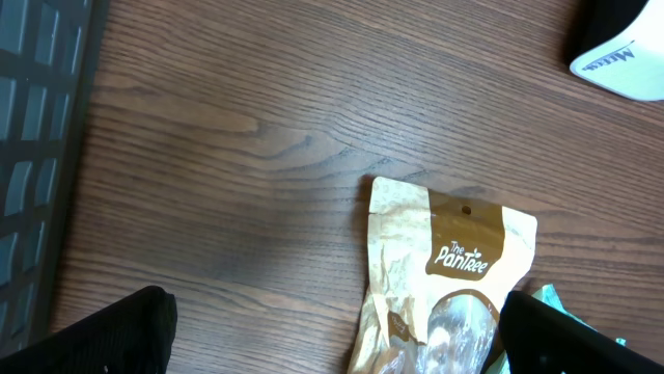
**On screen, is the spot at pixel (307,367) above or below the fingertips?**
below

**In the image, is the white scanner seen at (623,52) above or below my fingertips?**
above

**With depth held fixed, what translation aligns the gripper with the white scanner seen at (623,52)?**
20.0 cm to the right, then 5.5 cm up

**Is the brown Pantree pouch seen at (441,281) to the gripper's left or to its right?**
right

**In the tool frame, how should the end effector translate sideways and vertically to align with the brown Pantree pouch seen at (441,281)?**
7.8 cm to the right, then 9.3 cm down

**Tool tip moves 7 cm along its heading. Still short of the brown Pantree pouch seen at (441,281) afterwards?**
yep

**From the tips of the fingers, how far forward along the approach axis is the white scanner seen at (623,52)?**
~17.8 cm

